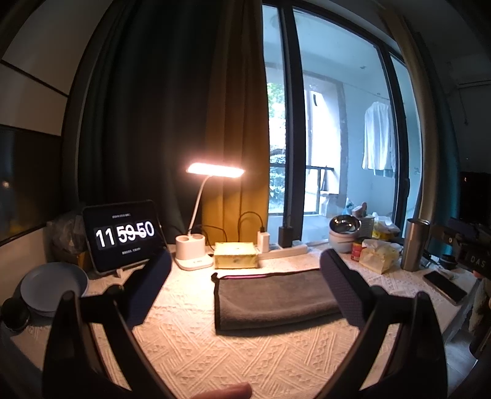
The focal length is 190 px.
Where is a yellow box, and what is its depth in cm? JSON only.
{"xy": [229, 255], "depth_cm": 49.7}
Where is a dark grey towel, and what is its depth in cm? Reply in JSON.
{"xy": [256, 301], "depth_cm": 34.4}
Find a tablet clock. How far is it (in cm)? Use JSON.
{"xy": [123, 234], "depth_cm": 43.9}
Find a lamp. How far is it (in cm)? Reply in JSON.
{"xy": [191, 257], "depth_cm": 51.9}
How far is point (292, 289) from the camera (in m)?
0.387
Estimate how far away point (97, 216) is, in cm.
38.8
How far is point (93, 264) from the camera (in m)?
0.332
